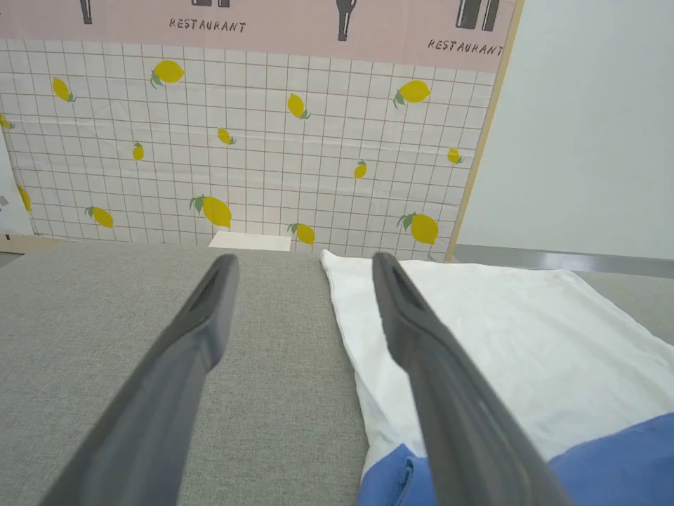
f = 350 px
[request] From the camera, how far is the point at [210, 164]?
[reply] 88.7 centimetres
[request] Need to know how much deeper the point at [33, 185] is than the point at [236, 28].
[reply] 12.4 centimetres
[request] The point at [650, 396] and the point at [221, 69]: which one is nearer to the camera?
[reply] the point at [650, 396]
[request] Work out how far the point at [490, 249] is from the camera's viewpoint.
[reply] 128.5 centimetres
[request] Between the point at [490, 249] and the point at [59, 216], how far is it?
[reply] 140.7 centimetres
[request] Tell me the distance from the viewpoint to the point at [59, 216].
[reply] 92.0 centimetres
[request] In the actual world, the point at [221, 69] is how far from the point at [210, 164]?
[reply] 23.4 centimetres
